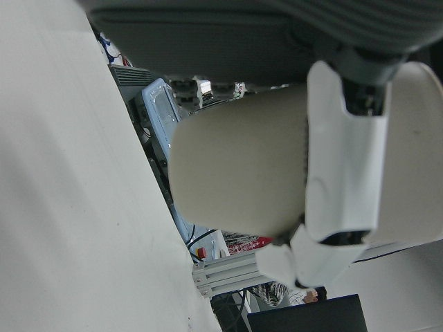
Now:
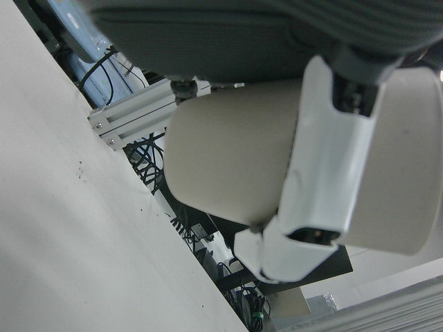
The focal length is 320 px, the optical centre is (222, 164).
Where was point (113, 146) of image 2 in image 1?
[205, 296]
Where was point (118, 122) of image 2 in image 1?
[214, 278]
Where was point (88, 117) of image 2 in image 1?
[192, 273]
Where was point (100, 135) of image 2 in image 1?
[197, 286]
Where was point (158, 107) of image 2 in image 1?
[247, 272]
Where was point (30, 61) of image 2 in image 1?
[167, 237]
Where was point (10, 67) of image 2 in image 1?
[160, 250]
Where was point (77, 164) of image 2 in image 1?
[187, 321]
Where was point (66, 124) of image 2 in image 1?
[182, 285]
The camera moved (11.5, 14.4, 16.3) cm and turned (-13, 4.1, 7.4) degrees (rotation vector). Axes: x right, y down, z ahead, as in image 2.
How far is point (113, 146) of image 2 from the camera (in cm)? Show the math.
In image 1: (205, 296)
Lens distortion: small
Corrected for the turn = (205, 296) rotated by (13, -4.1, -7.4) degrees = (195, 220)
Shift in x = 195 − 113 = 82 px
Pixels from centre = 195 − 222 = -27 px
Depth = (focal length × move right − pixels from centre × move ahead) ÷ shift = (320 × 11.5 − (-27) × 16.3) ÷ 82 = (3680 − (-440.1)) ÷ 82 = 4120.1 ÷ 82 = 50.2 cm
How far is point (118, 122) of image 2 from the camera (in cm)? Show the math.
In image 1: (214, 278)
Lens distortion: small
Corrected for the turn = (214, 278) rotated by (13, -4.1, -7.4) degrees = (201, 203)
Shift in x = 201 − 118 = 83 px
Pixels from centre = 201 − 222 = -21 px
Depth = (focal length × move right − pixels from centre × move ahead) ÷ shift = (320 × 11.5 − (-21) × 16.3) ÷ 83 = (3680 − (-342.3)) ÷ 83 = 4022.3 ÷ 83 = 48.5 cm
